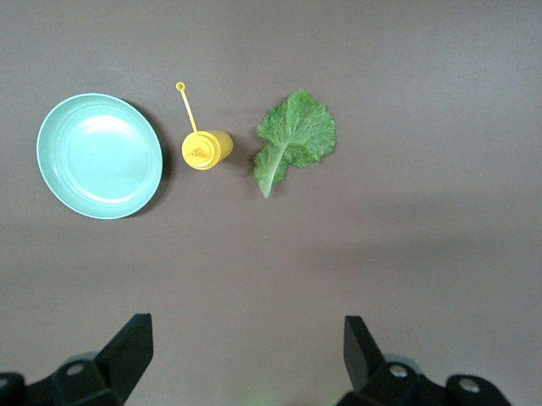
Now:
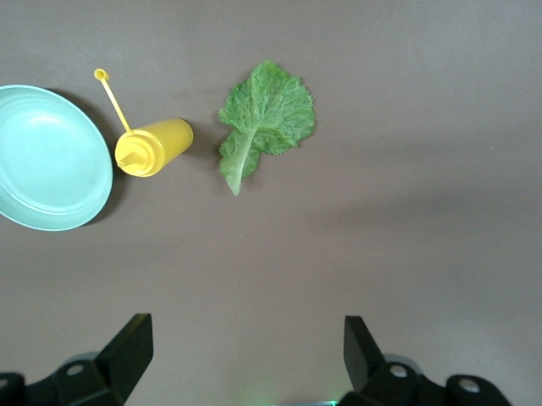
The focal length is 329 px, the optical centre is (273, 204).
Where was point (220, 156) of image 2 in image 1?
[254, 165]
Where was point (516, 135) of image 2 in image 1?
[502, 165]
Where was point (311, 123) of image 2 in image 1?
[332, 143]
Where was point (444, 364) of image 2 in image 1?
[439, 374]
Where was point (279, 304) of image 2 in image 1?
[292, 304]
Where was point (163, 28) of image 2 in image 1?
[218, 58]
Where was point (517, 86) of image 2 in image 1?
[501, 125]
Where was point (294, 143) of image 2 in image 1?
[317, 158]
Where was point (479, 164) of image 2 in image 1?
[472, 188]
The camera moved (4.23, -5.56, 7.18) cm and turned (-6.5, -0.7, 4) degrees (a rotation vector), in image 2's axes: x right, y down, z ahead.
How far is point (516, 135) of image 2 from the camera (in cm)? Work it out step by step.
Same point in image 1: (502, 165)
Lens distortion: small
With the camera's turn undone = (502, 165) rotated by (6.5, 0.7, -4) degrees = (509, 109)
Shift in y = 109 − 135 = -26 px
Pixels from centre = 109 − 204 = -95 px
Depth = (focal length × move down − pixels from centre × move ahead) ÷ shift = (329 × (-5.56) − (-95) × 7.18) ÷ (-26) = (-1829.24 − (-682.1)) ÷ (-26) = -1147.14 ÷ (-26) = 44.1 cm
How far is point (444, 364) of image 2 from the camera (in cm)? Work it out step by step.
Same point in image 1: (439, 374)
Lens distortion: small
With the camera's turn undone = (439, 374) rotated by (6.5, 0.7, -4) degrees = (446, 319)
Shift in y = 319 − 364 = -45 px
Pixels from centre = 319 − 204 = 115 px
Depth = (focal length × move down − pixels from centre × move ahead) ÷ shift = (329 × (-5.56) − 115 × 7.18) ÷ (-45) = (-1829.24 − 825.7) ÷ (-45) = -2654.94 ÷ (-45) = 59.0 cm
